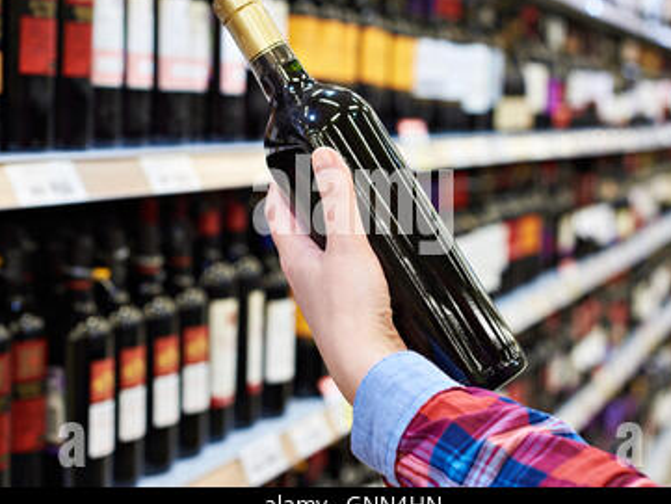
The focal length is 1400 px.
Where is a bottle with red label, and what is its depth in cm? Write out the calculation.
Position in the image: (158, 343)
Edge pixels: (147, 199), (166, 467)
Size in pixels = sqrt((166 - 147)**2 + (467 - 199)**2) = 269 px
Actual size ~ 26.6 cm
Depth = focal length * actual size / size in pixels = 1400 * 26.6 / 269 = 138.4 cm
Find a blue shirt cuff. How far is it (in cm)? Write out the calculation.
Position in the image: (391, 406)
Edge pixels: (363, 462), (419, 356)
Size in pixels = sqrt((419 - 363)**2 + (462 - 356)**2) = 120 px
Actual size ~ 7.7 cm
Depth = focal length * actual size / size in pixels = 1400 * 7.7 / 120 = 89.8 cm
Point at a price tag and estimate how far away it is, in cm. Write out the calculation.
Position in the image: (45, 183)
Edge pixels: (10, 179), (84, 188)
Size in pixels = sqrt((84 - 10)**2 + (188 - 179)**2) = 75 px
Actual size ~ 6.2 cm
Depth = focal length * actual size / size in pixels = 1400 * 6.2 / 75 = 115.7 cm
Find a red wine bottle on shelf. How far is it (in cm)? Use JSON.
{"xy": [365, 145], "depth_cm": 102.2}
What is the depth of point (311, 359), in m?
1.670
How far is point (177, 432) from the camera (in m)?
1.441
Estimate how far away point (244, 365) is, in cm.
154.7
